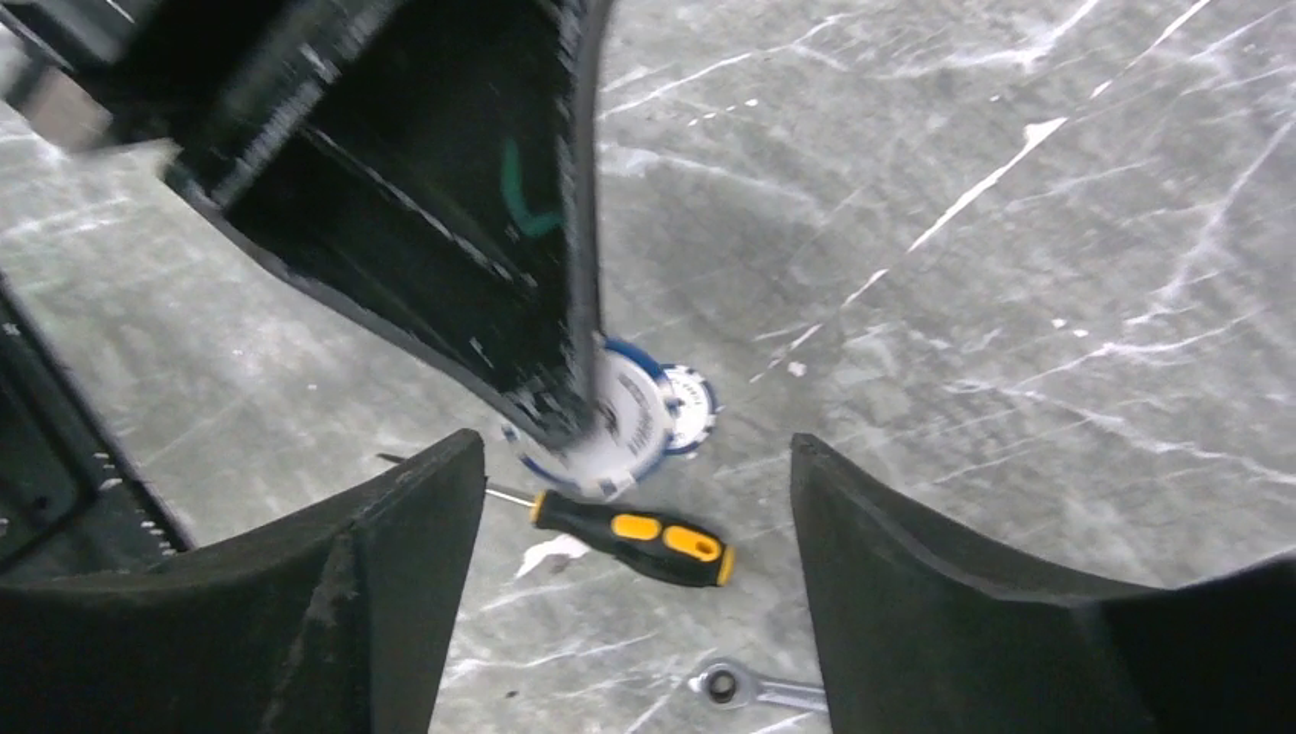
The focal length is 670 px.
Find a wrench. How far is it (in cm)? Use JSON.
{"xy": [731, 687], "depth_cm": 27.7}
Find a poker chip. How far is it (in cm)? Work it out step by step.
Position in the image: (694, 396)
Edges: (692, 368), (695, 450)
Size in the image = √((695 - 692)² + (450 - 368)²) = 82 px
True size ≈ 3.6 cm
Distance from the camera = focal length × true size / size in the image = 670 × 3.6 / 82 = 29.4 cm
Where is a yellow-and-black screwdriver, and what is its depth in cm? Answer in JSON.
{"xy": [654, 542], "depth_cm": 26.5}
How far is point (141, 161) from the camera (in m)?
0.31
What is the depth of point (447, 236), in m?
0.12
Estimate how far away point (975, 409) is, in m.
0.29
